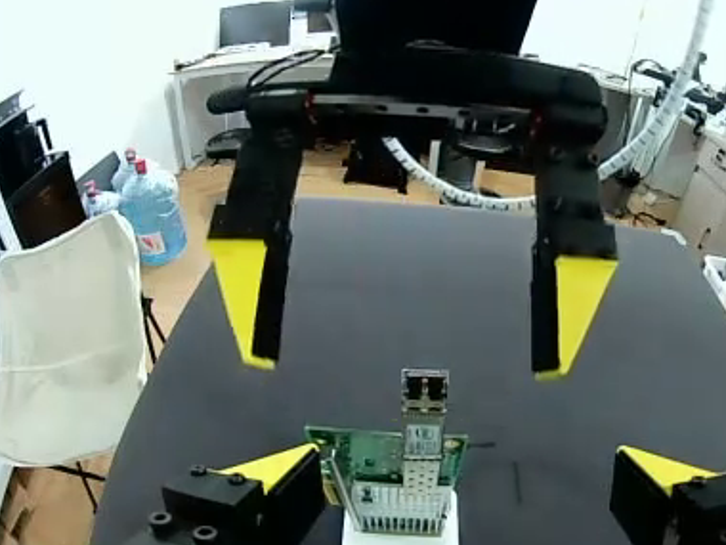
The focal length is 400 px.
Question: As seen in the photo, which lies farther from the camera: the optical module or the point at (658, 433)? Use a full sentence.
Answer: Of the optical module and the point at (658, 433), the one sitting further away is the point at (658, 433).

